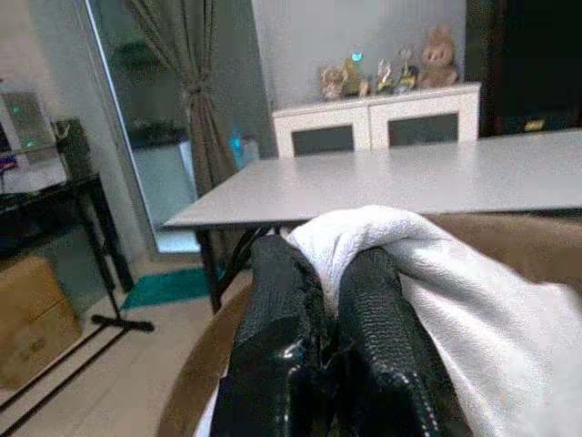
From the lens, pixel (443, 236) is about 0.106 m away.
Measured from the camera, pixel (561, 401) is 0.089 m away.
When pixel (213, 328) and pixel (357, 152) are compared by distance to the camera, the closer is pixel (213, 328).
